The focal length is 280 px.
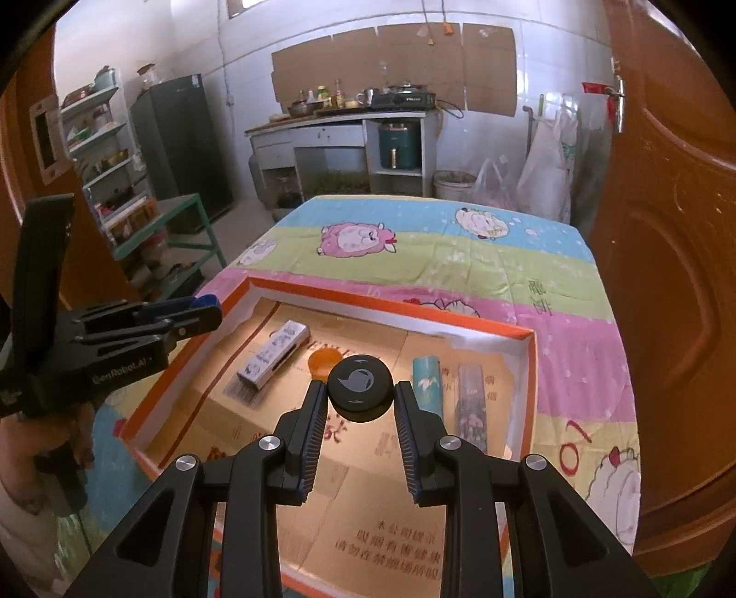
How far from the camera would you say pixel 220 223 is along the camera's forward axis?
2.249 metres

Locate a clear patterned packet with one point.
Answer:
(472, 410)

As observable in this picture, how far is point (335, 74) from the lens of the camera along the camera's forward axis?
1.486 meters

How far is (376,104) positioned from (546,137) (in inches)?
33.85

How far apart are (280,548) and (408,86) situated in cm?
171.9

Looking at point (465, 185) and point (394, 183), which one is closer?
point (465, 185)

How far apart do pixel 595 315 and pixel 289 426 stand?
0.336 m

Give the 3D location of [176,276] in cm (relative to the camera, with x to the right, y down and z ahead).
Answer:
(-112.7, -23.7, 144.5)

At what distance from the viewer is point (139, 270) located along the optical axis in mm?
1641

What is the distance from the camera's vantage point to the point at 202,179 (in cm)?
208.3

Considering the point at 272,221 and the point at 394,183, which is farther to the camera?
the point at 272,221

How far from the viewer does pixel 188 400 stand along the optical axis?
0.739ft

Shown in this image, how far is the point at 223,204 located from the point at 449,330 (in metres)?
2.845

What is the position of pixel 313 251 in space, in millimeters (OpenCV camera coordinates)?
(-71, -91, 392)

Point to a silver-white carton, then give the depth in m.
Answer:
[273, 358], 0.238 m

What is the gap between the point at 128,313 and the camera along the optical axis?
16.2 centimetres

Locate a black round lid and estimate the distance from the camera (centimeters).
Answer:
(360, 388), 11.9 centimeters

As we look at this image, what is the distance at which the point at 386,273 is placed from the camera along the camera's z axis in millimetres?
332

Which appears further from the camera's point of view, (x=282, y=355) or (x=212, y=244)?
(x=212, y=244)

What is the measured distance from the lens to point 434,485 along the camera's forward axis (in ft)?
0.207
